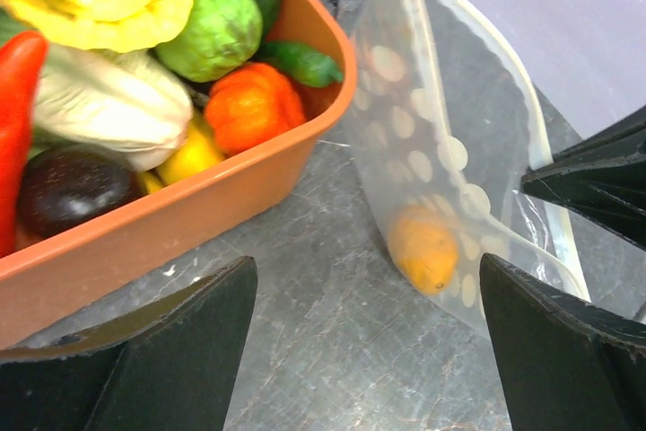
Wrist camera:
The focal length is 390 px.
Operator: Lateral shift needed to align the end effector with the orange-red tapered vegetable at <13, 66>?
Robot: left by 157 mm
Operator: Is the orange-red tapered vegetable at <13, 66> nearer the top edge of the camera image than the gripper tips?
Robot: yes
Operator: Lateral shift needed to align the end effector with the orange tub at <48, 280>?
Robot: left by 184 mm
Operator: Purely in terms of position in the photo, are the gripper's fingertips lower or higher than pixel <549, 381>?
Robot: higher
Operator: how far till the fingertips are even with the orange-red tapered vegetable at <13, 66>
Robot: 81 mm
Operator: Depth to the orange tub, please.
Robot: 220 mm
